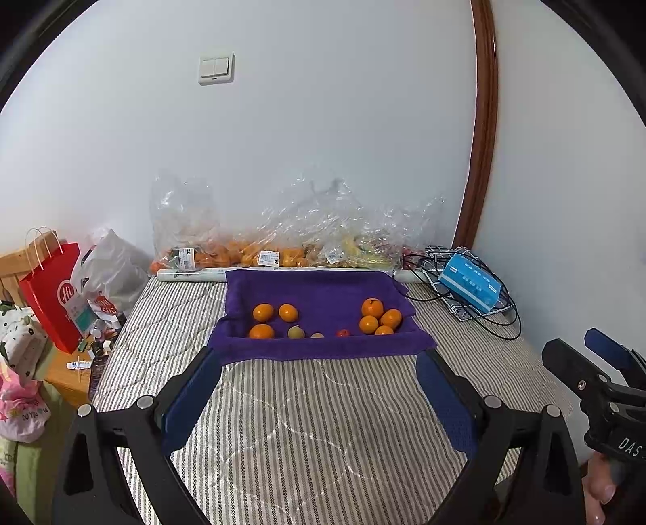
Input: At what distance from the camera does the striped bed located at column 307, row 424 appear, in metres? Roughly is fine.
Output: 0.29 m.
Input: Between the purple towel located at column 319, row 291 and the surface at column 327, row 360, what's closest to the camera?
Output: The surface at column 327, row 360.
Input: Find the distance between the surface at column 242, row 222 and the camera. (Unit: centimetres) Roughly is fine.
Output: 64 cm.
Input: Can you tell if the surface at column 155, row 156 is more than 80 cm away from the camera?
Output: Nope.
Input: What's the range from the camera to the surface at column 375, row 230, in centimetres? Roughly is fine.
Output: 62 cm.
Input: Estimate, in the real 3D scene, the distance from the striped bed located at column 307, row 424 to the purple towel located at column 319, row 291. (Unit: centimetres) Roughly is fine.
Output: 30 cm.
